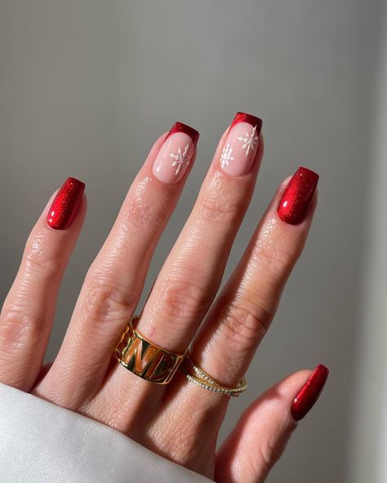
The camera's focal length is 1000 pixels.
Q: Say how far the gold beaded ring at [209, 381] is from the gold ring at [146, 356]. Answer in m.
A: Straight line: 0.021 m.
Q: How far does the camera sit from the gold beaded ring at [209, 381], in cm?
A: 28.8 cm or so.
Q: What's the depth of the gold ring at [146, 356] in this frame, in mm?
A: It's about 280 mm away.
